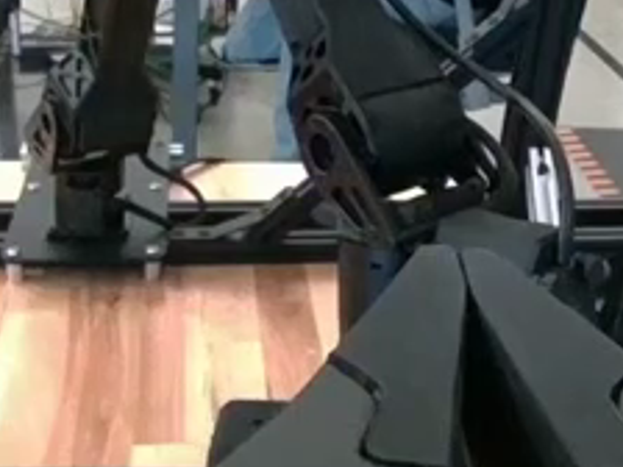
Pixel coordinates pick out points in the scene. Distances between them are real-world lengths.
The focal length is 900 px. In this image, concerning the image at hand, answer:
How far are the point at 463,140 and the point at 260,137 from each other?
220.2cm

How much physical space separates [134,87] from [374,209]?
1.096ft

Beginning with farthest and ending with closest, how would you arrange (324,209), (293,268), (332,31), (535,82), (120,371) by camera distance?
1. (293,268)
2. (535,82)
3. (120,371)
4. (324,209)
5. (332,31)

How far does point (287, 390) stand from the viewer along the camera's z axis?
2.105ft

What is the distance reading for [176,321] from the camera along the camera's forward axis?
70.0 centimetres

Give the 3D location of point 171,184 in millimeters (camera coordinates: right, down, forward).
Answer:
(-122, -44, 807)

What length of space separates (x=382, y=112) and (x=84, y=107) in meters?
0.333

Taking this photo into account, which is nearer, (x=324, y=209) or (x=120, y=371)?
(x=324, y=209)

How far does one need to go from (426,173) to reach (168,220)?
386 millimetres

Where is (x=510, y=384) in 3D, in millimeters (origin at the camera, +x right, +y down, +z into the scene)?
(17, 13, 77)

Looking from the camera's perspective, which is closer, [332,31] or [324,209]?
[332,31]

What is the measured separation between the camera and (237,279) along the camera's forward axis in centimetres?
75.2

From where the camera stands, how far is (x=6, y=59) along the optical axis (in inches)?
107.95

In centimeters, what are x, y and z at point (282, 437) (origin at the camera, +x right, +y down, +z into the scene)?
(-0.2, 1.4, 6.5)

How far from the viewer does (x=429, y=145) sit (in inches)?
16.33

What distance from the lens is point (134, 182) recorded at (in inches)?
30.82

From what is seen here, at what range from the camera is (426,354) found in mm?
77

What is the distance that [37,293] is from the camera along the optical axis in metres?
0.721

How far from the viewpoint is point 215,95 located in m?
2.822

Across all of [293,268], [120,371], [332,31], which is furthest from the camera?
[293,268]

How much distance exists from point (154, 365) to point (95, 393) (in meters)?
0.046

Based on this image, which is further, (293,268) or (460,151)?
(293,268)

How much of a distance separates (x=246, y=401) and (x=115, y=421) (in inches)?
5.83
